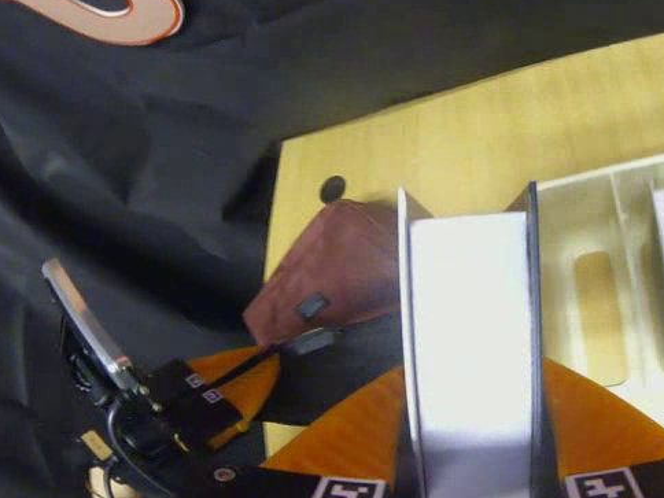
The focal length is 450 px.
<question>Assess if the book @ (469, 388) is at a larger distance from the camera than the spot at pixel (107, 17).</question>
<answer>no</answer>
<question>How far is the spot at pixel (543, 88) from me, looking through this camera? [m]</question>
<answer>0.545 metres</answer>
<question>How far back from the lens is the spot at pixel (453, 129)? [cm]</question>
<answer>62.4 centimetres</answer>
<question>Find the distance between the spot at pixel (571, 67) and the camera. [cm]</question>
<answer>52.3 centimetres</answer>
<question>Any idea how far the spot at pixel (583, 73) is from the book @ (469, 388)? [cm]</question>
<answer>60.4 centimetres</answer>
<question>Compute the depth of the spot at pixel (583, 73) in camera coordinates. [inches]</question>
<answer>20.1 inches</answer>
